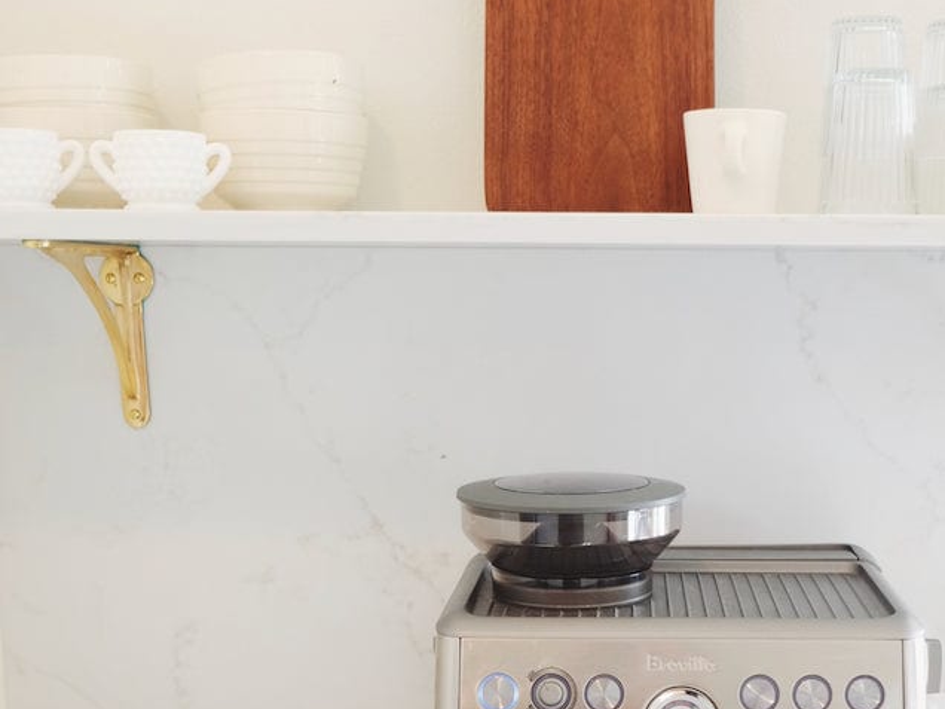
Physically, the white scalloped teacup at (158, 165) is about 0.1 m in length.
